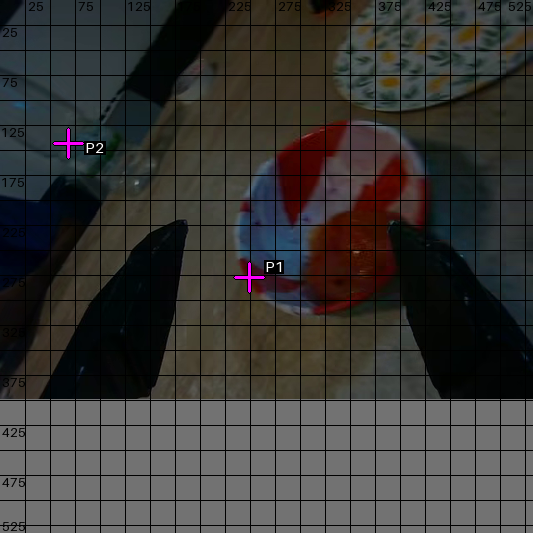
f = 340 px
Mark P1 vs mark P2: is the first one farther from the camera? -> Nope
